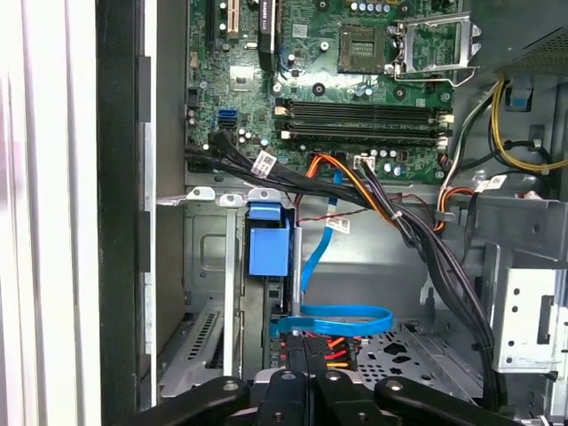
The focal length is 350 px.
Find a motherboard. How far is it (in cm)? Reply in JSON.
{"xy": [288, 74], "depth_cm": 32.3}
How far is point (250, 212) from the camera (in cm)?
18.8
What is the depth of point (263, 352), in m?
0.205
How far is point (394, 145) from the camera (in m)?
0.328
